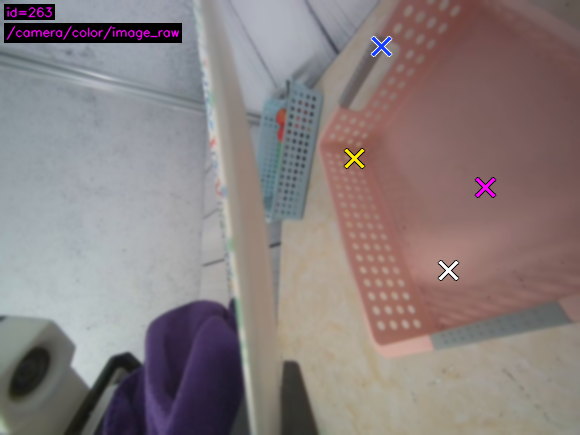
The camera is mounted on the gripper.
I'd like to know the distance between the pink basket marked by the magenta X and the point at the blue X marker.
about 17 centimetres
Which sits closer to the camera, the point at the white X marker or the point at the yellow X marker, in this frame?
the point at the white X marker
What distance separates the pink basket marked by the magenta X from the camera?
about 25 centimetres
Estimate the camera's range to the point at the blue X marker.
about 29 centimetres
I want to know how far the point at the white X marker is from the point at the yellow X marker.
about 19 centimetres
